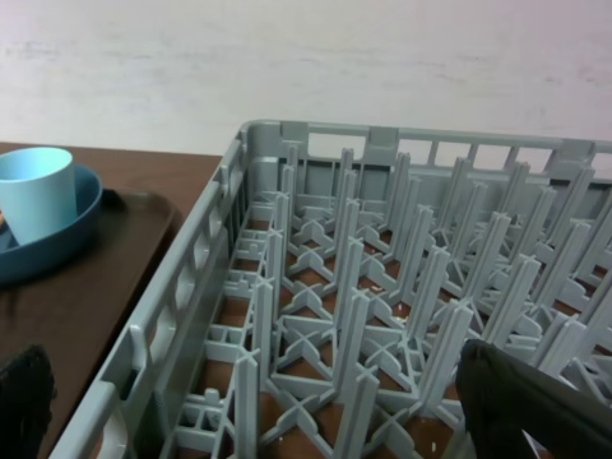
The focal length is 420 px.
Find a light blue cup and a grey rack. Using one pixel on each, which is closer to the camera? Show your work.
Light blue cup: pixel (12, 170), depth ≈ 38.5 cm
Grey rack: pixel (431, 262), depth ≈ 28.3 cm
Comparison: 28.3 < 38.5
Answer: grey rack
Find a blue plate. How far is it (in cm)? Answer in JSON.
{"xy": [3, 263], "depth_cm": 33.6}
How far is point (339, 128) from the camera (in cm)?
45.2
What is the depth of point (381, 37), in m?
0.508
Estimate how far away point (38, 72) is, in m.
0.596
